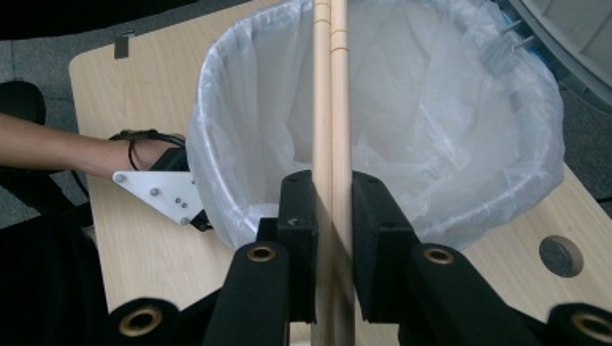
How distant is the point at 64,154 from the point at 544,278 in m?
0.55

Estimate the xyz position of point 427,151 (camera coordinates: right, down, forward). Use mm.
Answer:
(109, -19, 315)

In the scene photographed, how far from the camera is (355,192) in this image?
9.7 cm

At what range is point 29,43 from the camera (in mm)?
1395

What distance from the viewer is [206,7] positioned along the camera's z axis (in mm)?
1364

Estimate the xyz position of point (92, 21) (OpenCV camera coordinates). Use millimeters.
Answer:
(-755, -536, 1185)

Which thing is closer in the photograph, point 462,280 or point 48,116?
point 462,280

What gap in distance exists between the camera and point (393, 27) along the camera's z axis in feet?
0.92

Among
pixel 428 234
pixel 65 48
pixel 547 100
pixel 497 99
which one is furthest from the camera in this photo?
pixel 65 48

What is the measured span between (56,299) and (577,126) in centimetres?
157.3

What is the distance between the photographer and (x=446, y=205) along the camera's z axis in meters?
0.20

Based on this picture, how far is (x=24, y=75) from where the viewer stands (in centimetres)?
134.0

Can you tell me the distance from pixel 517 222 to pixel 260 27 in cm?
38.5

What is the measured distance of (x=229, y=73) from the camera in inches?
9.28

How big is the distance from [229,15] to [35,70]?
1.25 meters

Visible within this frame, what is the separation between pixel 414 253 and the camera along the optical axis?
0.234 ft

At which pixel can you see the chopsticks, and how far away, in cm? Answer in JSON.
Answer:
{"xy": [332, 78], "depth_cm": 12.7}

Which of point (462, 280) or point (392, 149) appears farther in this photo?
point (392, 149)
